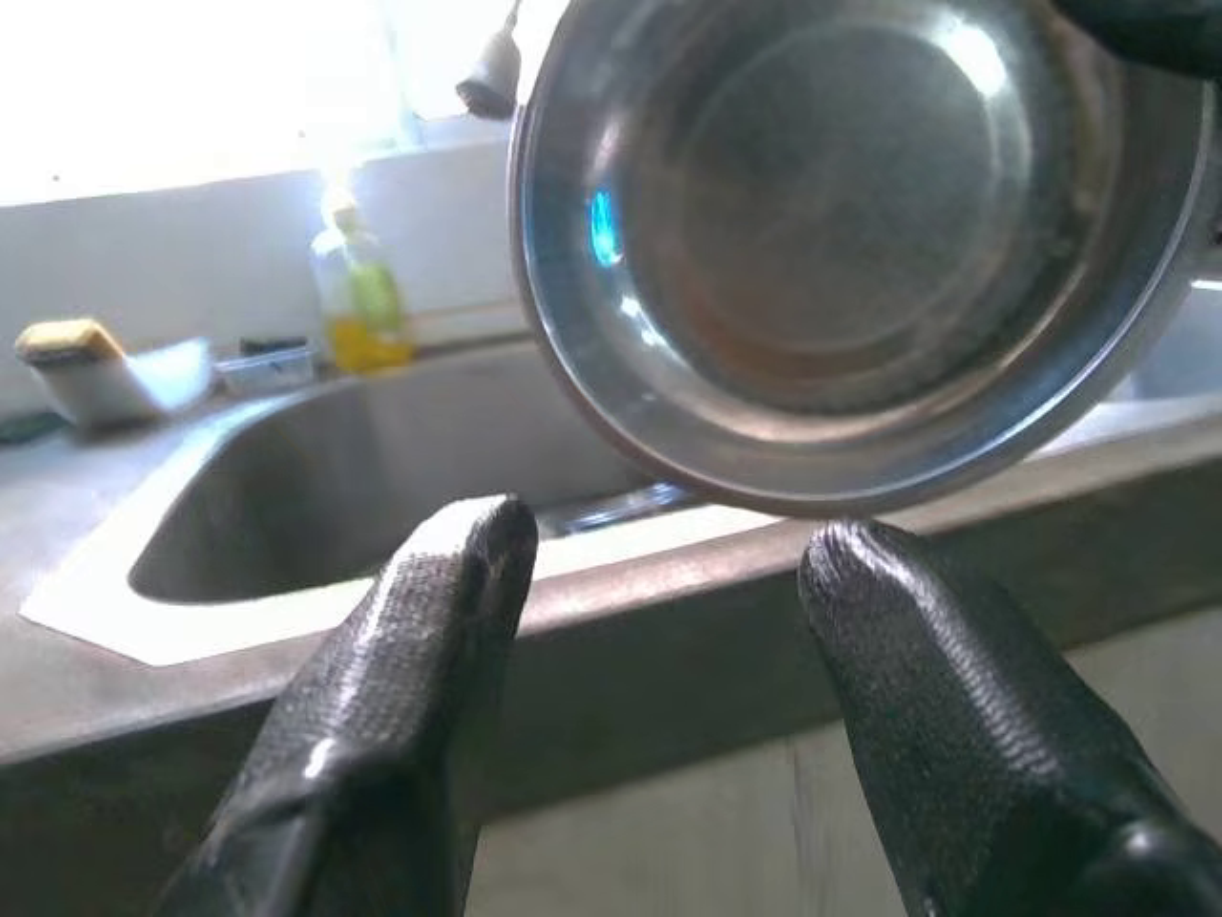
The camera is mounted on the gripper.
<question>How wide do my fingers need to spread to hold the soap bottle? Round it. Say it as you would aloud.</question>
<answer>Seven centimetres.</answer>
<question>How much distance separates the camera from the soap bottle? Round it. Say it as you would aloud.</question>
<answer>Seventy centimetres.</answer>
<question>Report the longest visible dimension of the soap bottle. Round it. Say it as you would aloud.</question>
<answer>Sixteen centimetres.</answer>
